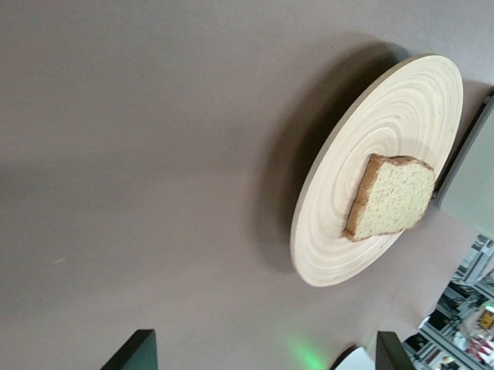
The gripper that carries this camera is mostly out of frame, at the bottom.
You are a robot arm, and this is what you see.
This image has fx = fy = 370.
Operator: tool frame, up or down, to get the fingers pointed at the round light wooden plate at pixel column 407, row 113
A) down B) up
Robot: B)
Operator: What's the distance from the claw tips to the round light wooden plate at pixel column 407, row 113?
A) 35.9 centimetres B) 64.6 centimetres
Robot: A)
